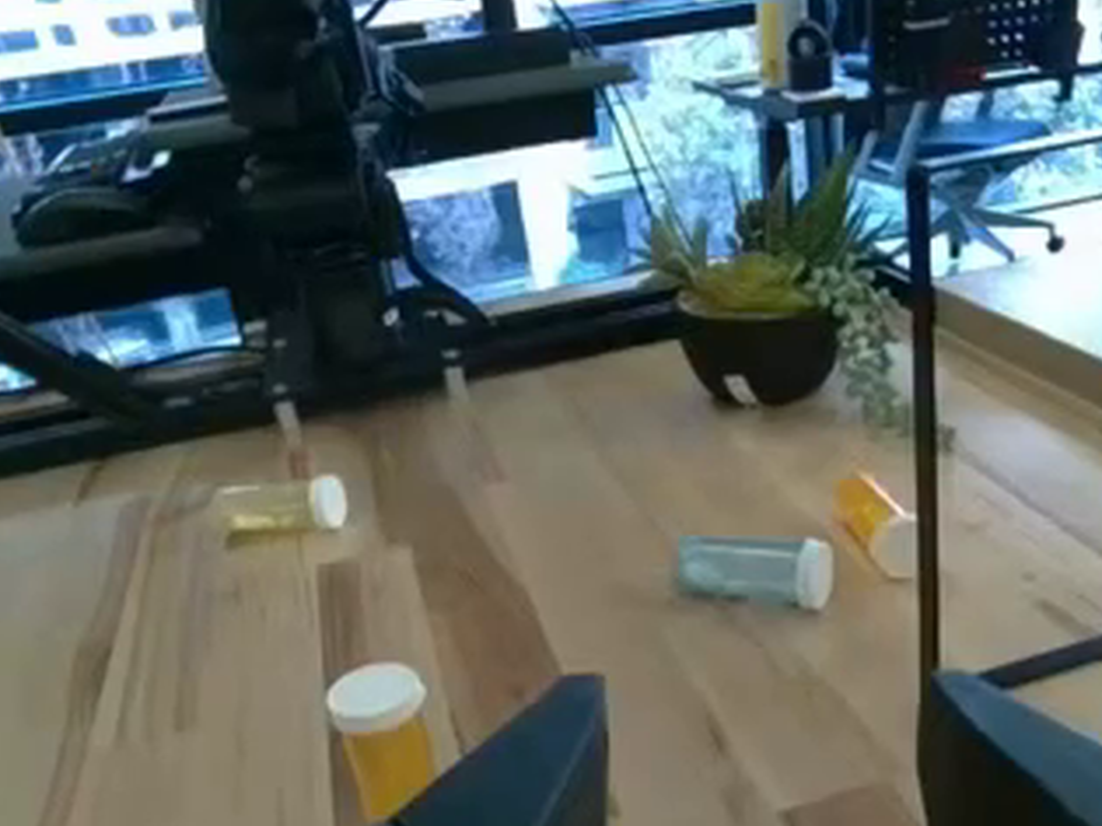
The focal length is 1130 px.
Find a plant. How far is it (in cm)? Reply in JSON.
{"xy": [795, 271], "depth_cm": 62.3}
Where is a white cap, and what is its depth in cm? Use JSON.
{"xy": [376, 698], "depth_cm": 32.0}
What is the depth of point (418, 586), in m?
0.506
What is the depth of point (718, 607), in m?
0.464
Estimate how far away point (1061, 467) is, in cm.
54.5
